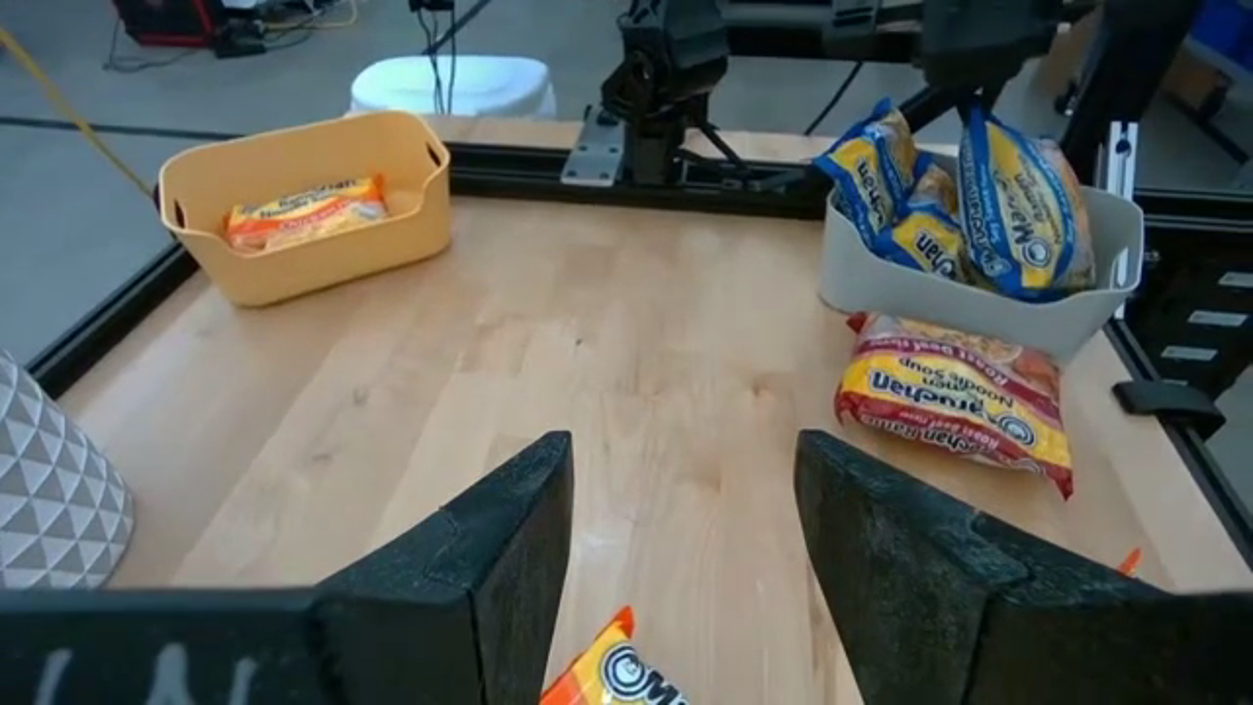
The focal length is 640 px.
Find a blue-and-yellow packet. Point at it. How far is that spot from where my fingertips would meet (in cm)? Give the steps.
Where the fingertips would meet: at (690, 469), depth ≈ 11.0 cm
Blue-and-yellow packet: at (1024, 212), depth ≈ 40.1 cm
Ahead = object depth − fingertip depth = 40.1 − 11.0 = 29.1 cm
Right of the fingertips ≈ 24.0 cm
Down from the fingertips ≈ -11.2 cm
Total distance = √(ahead² + right² + down²) = √(29.1² + 24.0² + (-11.2)²) = 39.3 cm
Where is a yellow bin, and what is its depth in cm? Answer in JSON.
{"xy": [263, 167], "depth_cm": 52.9}
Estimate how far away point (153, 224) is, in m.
2.071
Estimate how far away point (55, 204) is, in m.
2.170
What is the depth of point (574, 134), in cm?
68.6
